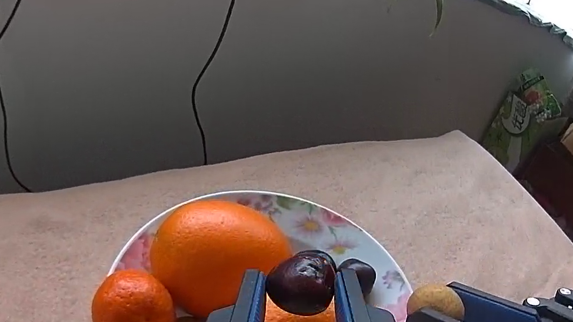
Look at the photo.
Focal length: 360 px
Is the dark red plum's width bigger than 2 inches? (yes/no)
No.
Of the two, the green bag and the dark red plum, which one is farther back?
The green bag.
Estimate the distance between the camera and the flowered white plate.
9.1 inches.
